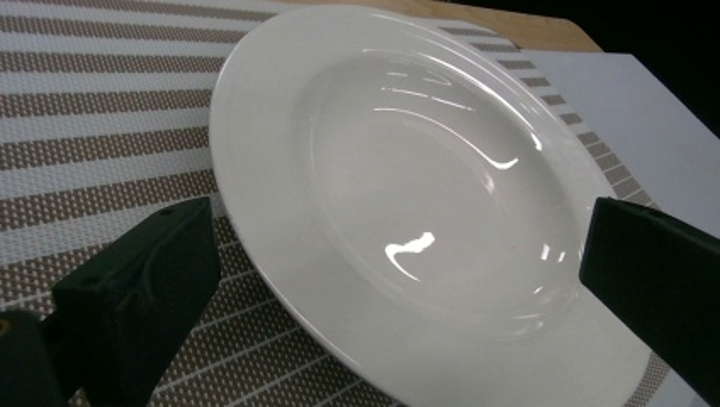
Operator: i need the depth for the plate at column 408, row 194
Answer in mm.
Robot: I'd say 181 mm.
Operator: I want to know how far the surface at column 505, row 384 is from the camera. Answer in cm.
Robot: The camera is 11.7 cm from the surface at column 505, row 384.
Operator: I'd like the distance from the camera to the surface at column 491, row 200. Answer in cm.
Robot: It's about 20.3 cm away.
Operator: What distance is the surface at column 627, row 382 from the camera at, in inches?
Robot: 5.2 in.
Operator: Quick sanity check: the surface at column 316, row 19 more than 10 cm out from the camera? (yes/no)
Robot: yes
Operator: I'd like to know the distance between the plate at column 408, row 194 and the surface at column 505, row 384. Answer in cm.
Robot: About 9.3 cm apart.
